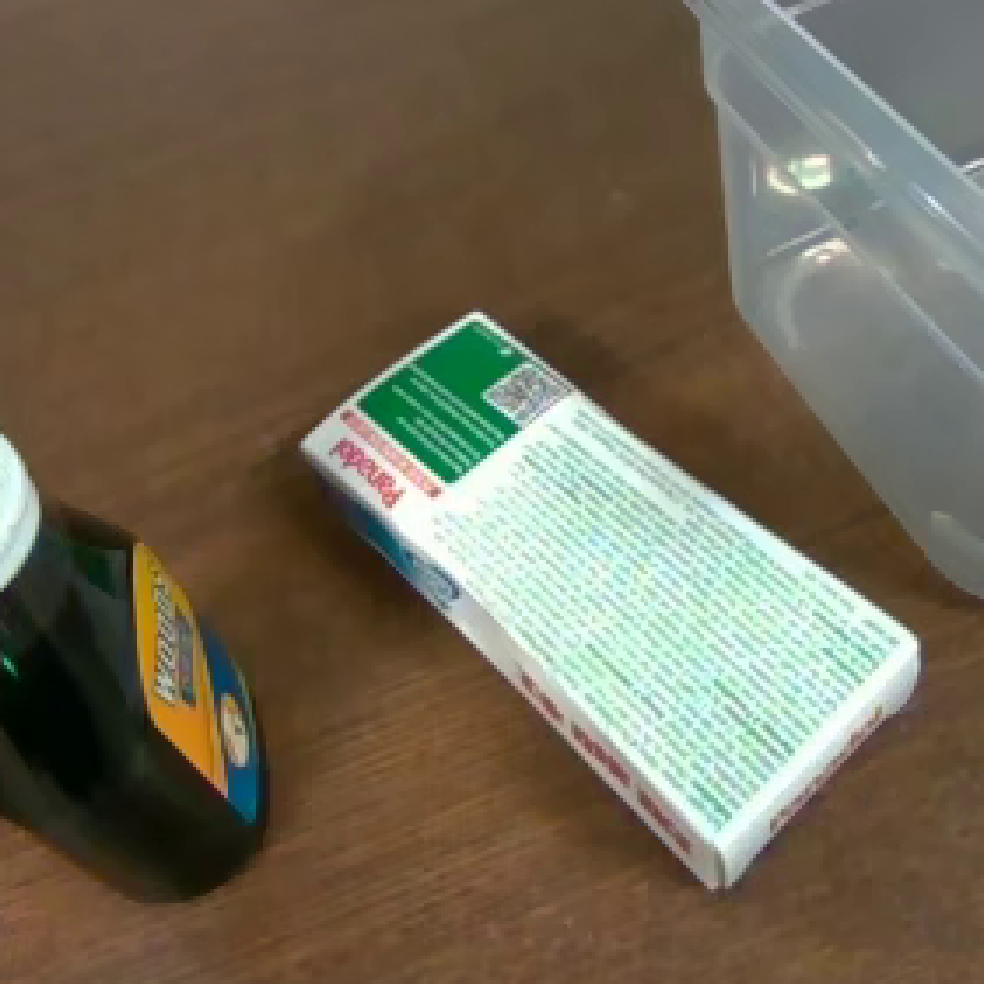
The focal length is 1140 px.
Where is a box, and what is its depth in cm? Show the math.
Position in the image: (702, 660)
Endpoints: (505, 674), (696, 483)
Size in pixels = √((696 − 505)² + (674 − 483)²) = 270 px
Physical size ≈ 5.1 cm
Depth = focal length × physical size ÷ size in pixels = 1140 × 5.1 ÷ 270 = 21.5 cm
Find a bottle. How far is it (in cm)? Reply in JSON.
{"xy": [82, 691], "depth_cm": 16.3}
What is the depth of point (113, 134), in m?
0.368
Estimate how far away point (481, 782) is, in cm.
21.8
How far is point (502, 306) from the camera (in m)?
0.294
